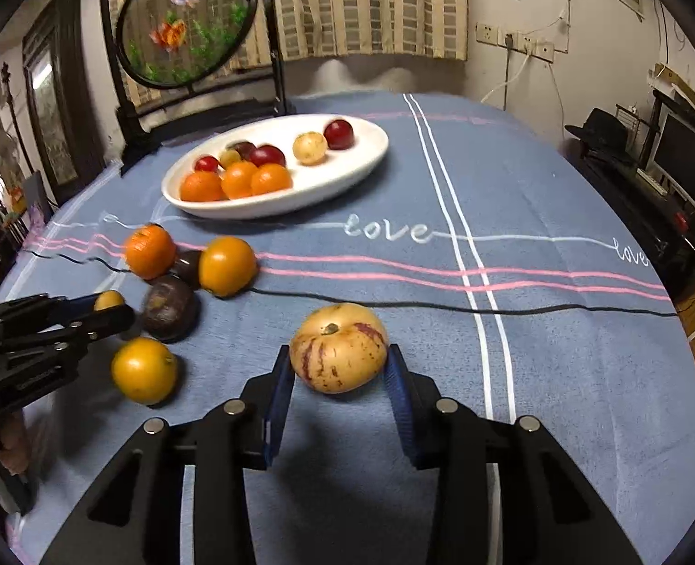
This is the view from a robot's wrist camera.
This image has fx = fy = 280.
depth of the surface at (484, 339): 14.3 cm
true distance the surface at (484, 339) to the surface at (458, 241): 8.4 cm
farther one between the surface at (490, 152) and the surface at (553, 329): The surface at (490, 152)
